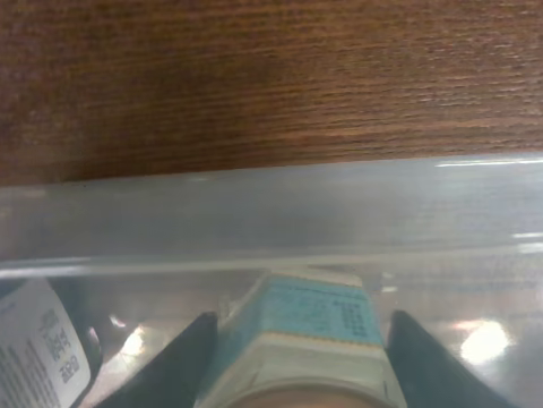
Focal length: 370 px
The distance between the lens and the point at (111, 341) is 5 inches.
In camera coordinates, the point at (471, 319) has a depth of 4 inches.
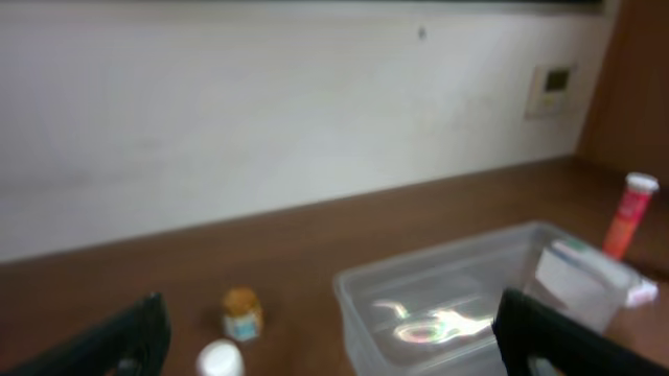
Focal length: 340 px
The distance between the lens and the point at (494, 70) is 30 inches.
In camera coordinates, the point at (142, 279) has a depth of 20 inches.
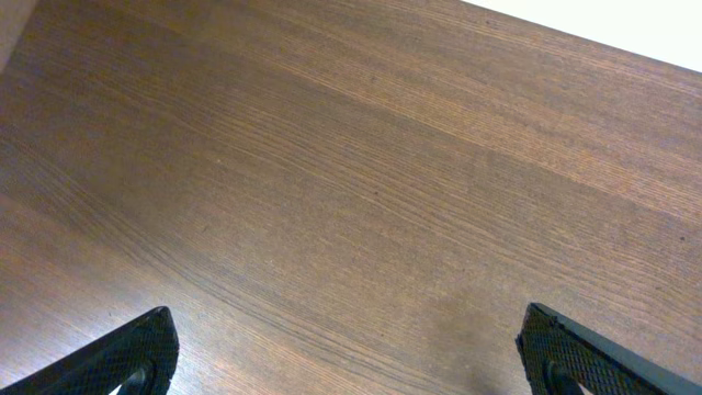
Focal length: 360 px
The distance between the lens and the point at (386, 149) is 16 inches.
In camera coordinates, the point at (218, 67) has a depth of 17 inches.
